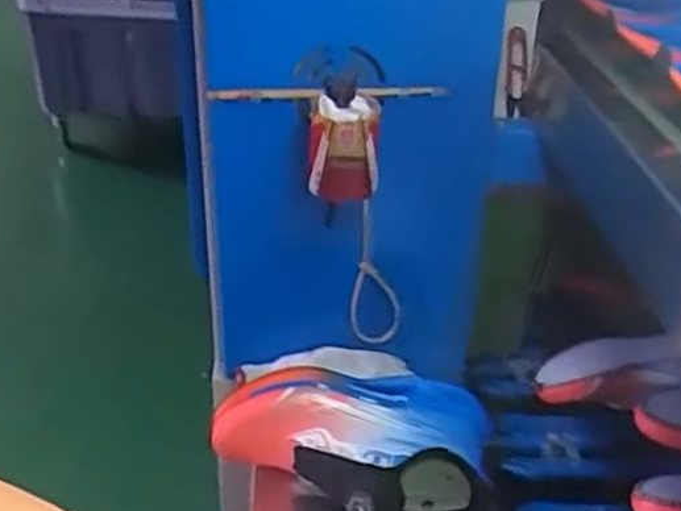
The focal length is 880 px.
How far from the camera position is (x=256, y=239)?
36.60 inches

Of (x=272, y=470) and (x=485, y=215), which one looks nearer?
(x=272, y=470)

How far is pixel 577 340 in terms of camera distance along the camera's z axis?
3.449 feet

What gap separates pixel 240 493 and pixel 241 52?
0.897m

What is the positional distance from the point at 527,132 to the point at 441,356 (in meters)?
0.301

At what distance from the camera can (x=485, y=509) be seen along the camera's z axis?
822mm

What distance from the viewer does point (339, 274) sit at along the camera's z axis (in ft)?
3.081

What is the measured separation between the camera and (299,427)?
81.9cm

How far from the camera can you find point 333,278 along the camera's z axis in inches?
37.08

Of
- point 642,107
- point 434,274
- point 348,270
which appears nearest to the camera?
point 642,107

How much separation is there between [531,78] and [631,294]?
32.0 centimetres

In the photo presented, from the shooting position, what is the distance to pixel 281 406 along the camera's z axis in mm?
823

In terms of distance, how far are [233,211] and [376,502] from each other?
0.330 metres

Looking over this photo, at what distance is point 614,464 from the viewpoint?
906mm

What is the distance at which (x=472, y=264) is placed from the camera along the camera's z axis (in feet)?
3.257

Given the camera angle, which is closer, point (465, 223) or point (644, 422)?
point (644, 422)

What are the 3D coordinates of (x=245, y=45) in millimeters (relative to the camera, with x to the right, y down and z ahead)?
(-161, -358, 1521)

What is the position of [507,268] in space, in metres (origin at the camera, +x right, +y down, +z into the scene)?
(0.185, 0.014, 0.965)

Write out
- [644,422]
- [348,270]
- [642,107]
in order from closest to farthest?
[642,107]
[644,422]
[348,270]

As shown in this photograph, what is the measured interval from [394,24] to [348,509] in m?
0.734

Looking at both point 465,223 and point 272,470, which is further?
point 465,223

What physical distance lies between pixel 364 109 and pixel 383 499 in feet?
1.163

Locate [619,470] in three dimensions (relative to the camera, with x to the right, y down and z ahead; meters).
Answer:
(0.291, 0.225, 0.897)
